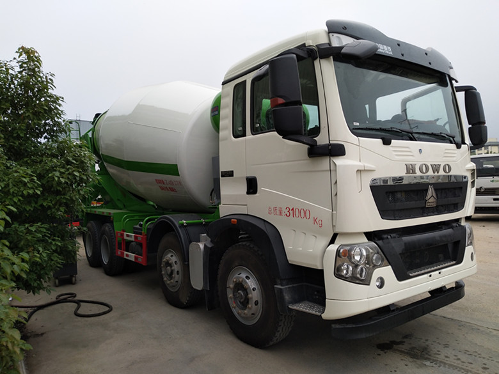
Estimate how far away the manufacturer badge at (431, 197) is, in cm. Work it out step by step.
Opposite edges: (431, 185), (431, 207)
Actual size ≈ 20.7 cm
Size in the image = 207 - 185 = 22 px
Focal length ≈ 370 px
Depth = focal length · actual size / size in the image = 370 · 20.7 / 22 = 348.1 cm
